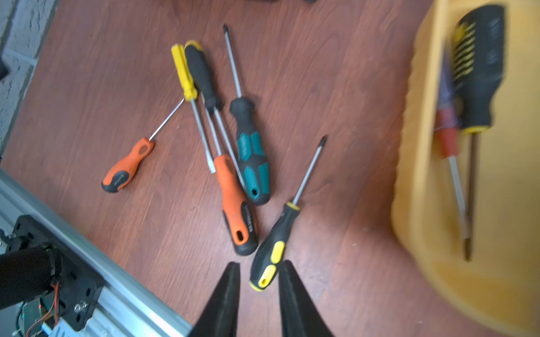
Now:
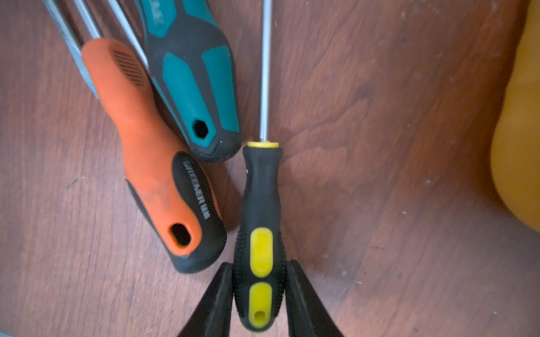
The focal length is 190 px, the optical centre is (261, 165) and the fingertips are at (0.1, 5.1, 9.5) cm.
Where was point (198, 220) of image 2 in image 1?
[248, 231]
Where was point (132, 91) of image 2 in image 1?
[230, 175]
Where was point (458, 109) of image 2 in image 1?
[377, 193]
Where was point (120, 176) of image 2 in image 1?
[214, 207]
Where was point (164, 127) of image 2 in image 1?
[240, 190]
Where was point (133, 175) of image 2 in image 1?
[225, 208]
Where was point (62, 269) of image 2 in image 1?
[178, 252]
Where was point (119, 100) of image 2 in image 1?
[225, 178]
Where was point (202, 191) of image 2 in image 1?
[251, 219]
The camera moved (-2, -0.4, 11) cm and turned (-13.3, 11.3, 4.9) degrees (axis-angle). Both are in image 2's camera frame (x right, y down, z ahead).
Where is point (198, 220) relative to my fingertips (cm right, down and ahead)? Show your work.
In image 1: (248, 231)
Lens distortion: small, but non-square pixels can throw off triangulation
Depth ≈ 8.1 cm
Right of the camera = (x - centre x) * depth / focal length = (198 - 261) * 8.1 / 190 = -2.7 cm
Down from the camera = (y - centre y) * depth / focal length = (220 - 165) * 8.1 / 190 = 2.3 cm
Offset = (right, down, depth) - fingertips = (-2.7, 2.3, 8.1) - (0.1, 5.1, 9.5) = (-2.8, -2.8, -1.4) cm
Would the fingertips close on that exact spot? no
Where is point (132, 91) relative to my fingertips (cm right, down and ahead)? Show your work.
In image 1: (230, 175)
Lens distortion: small
Corrected for the turn = (230, 175) rotated by (13.3, -11.3, -4.9) degrees = (188, 134)
Disparity in x = 188 - 132 = 56 px
Pixels from centre = 188 - 261 = -73 px
Depth = (focal length * move right - pixels from centre * move ahead) / disparity = (190 * (-2) - (-73) * 11) / 56 = (-380 - (-803)) / 56 = 423 / 56 = 7.6 cm
Right of the camera = (x - centre x) * depth / focal length = (132 - 261) * 7.6 / 190 = -5.2 cm
Down from the camera = (y - centre y) * depth / focal length = (91 - 165) * 7.6 / 190 = -3.0 cm
Offset = (right, down, depth) - fingertips = (-5.2, -3.0, 7.6) - (0.1, 5.1, 9.5) = (-5.3, -8.1, -1.9) cm
Would the fingertips close on that exact spot? no
